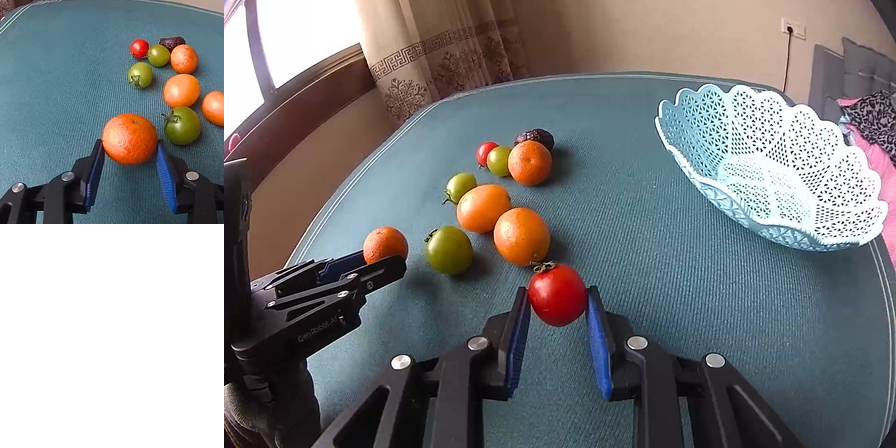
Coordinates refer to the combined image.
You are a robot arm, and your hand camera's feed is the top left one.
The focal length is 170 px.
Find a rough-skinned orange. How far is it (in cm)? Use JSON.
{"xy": [130, 138], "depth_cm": 10.5}
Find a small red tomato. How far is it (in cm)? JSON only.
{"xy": [139, 48], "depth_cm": 22.0}
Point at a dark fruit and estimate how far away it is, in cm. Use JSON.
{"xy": [172, 42], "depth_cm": 22.4}
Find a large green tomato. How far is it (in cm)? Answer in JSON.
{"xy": [182, 125], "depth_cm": 13.8}
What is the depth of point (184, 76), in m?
0.17
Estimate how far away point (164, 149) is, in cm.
10.4
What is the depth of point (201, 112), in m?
0.18
